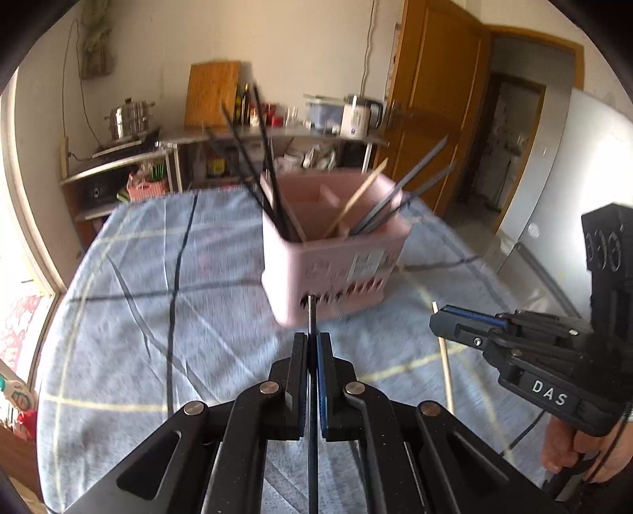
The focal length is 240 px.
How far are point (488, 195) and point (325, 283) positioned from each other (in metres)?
3.91

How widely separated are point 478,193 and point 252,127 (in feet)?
10.52

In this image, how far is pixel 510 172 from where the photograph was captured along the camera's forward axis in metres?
2.54

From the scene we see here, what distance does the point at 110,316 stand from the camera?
23.0cm

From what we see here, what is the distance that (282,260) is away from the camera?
0.22 m

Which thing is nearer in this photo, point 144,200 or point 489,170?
point 144,200

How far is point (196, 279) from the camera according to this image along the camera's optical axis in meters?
0.30

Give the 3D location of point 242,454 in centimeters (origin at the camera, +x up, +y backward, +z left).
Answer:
(-4.7, -5.0, 1.9)

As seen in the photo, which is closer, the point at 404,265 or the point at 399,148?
the point at 404,265

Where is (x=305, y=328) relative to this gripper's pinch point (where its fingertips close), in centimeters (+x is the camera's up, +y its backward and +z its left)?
(-2.3, -13.8, 0.9)

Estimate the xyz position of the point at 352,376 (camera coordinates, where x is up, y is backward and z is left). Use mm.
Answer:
(-38, -86, -15)

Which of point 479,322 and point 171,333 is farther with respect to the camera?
point 171,333

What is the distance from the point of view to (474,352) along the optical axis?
0.26 metres

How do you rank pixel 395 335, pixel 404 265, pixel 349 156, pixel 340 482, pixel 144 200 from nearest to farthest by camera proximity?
pixel 340 482 < pixel 395 335 < pixel 404 265 < pixel 144 200 < pixel 349 156

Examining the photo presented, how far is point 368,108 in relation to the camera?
1.01 metres

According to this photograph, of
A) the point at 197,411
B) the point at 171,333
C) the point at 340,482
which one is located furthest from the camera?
the point at 171,333

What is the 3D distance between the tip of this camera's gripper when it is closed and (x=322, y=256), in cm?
10.1

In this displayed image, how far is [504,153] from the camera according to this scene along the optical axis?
94.88 inches

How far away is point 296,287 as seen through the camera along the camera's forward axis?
236 mm

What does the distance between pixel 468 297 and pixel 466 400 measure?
0.592ft

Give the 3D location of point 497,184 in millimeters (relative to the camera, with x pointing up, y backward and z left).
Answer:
(1411, -2740, -2824)

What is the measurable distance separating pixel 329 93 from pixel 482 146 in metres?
2.39

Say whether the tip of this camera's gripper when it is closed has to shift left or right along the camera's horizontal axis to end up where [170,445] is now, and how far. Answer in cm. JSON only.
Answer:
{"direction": "left", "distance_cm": 4.2}

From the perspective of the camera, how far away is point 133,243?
33.7 centimetres

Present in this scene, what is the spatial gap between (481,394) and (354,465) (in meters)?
0.17

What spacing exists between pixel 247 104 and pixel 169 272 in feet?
4.44

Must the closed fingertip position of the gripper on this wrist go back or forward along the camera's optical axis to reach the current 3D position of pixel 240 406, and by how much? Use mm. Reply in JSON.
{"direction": "back", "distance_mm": 62}
